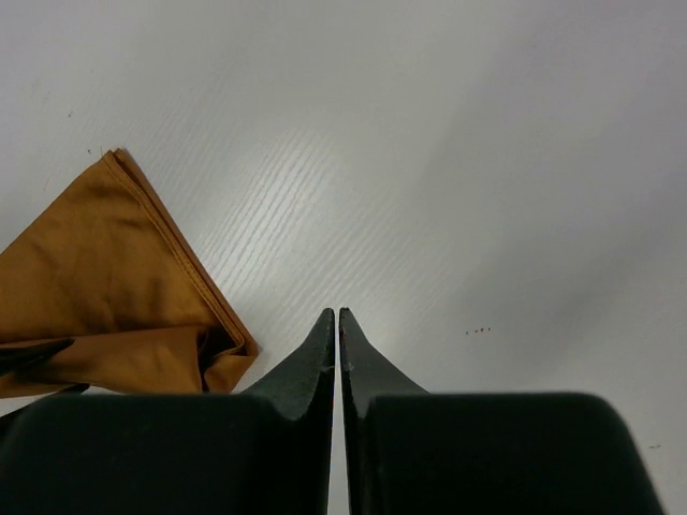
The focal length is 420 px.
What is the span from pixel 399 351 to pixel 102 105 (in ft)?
0.827

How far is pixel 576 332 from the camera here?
0.219 meters

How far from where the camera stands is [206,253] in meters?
0.271

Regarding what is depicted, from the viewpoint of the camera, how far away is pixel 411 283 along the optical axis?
0.239 m

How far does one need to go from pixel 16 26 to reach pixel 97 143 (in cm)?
10.0

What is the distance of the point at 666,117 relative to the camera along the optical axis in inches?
7.78

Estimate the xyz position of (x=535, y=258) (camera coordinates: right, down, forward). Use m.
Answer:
(0.102, 0.000, 0.220)

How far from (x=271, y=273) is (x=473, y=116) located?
147 millimetres

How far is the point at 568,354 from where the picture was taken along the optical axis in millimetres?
221

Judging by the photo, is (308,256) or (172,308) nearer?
(308,256)

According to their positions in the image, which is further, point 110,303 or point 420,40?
point 110,303

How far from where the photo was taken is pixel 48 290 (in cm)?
30.6

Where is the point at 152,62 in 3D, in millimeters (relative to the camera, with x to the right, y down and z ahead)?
(-120, -125, 265)

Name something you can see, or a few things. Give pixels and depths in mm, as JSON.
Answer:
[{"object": "napkin", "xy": [108, 290], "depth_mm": 295}]

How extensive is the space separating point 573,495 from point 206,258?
10.39 inches

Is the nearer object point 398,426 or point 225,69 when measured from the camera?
point 398,426

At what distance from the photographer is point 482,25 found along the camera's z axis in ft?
0.700

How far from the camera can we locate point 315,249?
9.90 inches
